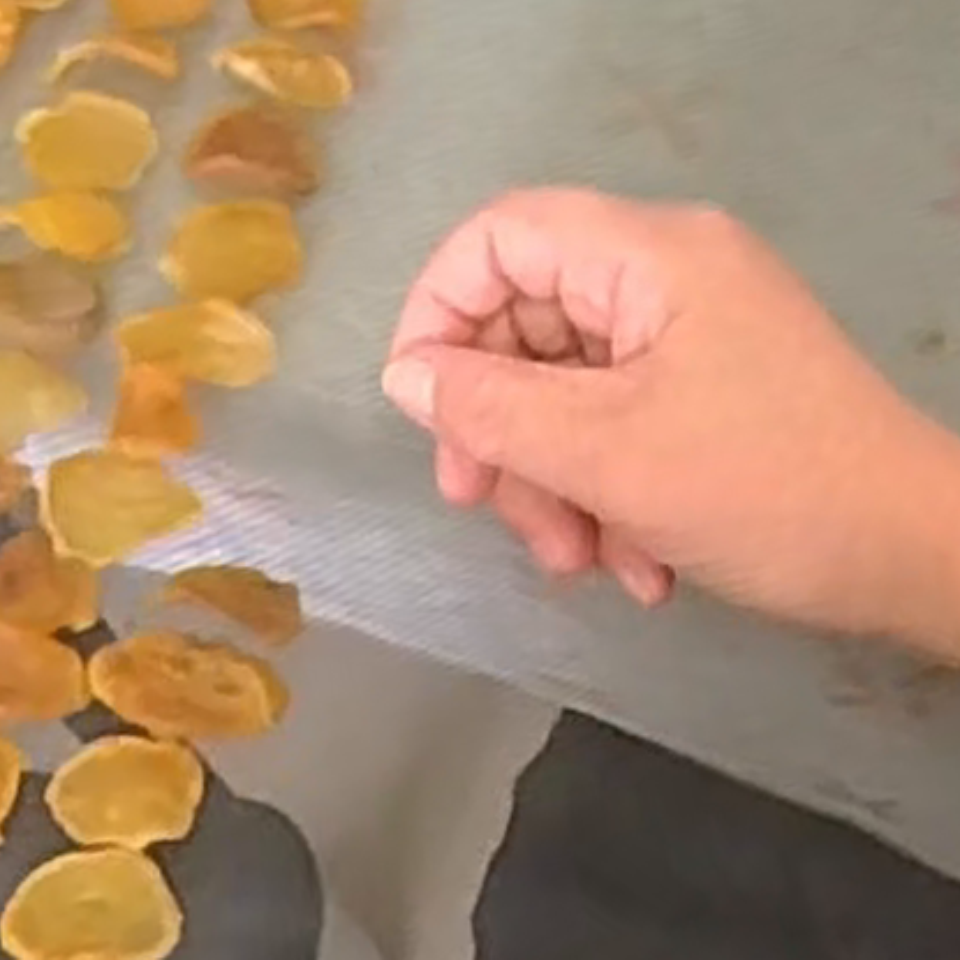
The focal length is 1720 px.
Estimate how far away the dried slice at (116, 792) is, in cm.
33.8
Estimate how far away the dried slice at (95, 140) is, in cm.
42.0
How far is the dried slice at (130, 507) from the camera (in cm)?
37.4
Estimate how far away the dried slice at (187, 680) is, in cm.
35.1
